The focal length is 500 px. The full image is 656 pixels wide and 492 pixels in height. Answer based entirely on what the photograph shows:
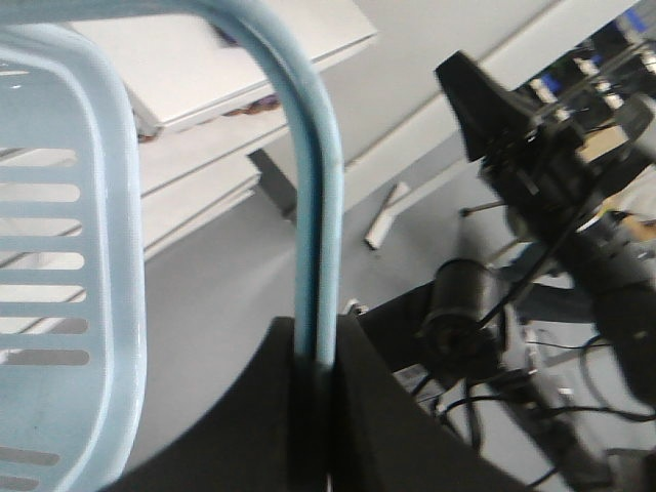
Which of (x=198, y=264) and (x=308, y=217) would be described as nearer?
(x=308, y=217)

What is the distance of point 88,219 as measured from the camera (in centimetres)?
26.0

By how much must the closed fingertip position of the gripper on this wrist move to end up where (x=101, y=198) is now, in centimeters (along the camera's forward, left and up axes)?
(14.1, 11.1, 4.3)

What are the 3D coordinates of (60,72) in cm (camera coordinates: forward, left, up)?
(23.4, 11.7, 7.0)

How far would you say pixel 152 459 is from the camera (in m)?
0.064

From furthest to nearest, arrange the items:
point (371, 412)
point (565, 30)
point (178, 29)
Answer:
point (565, 30)
point (178, 29)
point (371, 412)

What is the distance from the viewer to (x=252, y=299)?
1480mm

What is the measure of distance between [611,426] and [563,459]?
0.059 meters

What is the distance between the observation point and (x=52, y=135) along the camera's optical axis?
249 mm

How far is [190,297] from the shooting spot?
4.443 ft

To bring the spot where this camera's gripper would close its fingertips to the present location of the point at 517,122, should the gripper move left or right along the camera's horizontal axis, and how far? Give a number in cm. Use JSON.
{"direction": "right", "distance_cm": 14.5}

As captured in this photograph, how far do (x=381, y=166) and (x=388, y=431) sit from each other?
1543 mm

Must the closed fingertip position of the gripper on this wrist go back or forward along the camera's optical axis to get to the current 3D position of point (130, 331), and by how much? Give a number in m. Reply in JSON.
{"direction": "forward", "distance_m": 0.155}

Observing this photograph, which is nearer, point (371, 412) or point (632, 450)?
point (371, 412)

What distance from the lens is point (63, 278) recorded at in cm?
26.7

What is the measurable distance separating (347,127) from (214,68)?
94.6cm

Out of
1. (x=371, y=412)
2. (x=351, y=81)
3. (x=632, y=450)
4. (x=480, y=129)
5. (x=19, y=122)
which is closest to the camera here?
(x=371, y=412)

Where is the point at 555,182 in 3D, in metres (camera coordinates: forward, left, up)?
(0.370, -0.173, 0.030)

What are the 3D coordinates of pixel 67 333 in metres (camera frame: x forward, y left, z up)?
(0.273, 0.134, -0.059)

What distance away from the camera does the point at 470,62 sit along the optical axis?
1.240 ft

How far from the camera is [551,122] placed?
37.1cm

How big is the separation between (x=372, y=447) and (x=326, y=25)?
1.019 metres

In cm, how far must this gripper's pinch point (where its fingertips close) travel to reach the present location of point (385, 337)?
37.3

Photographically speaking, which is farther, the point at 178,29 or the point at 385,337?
the point at 178,29

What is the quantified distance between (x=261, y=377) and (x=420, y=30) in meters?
1.416

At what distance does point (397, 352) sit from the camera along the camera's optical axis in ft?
1.542
